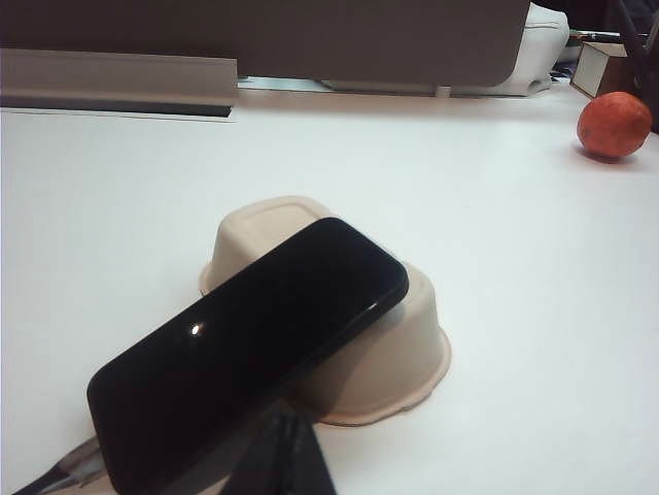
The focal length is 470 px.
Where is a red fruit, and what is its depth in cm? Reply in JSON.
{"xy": [613, 125], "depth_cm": 53.2}
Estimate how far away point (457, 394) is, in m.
0.266
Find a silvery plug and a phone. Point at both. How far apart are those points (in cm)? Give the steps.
Silvery plug: at (77, 467), depth ~ 20.9 cm
Phone: at (247, 350), depth ~ 22.3 cm
Offset across the image ~ 8.8 cm
Depth offset = 22.3 - 20.9 = 1.4 cm
Total distance = sqrt(offset across the image**2 + depth offset**2) = sqrt(8.8**2 + 1.4**2) = 8.9 cm
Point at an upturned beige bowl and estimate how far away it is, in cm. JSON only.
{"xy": [401, 350], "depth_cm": 24.9}
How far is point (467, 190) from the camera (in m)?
0.481
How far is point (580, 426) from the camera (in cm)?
25.0
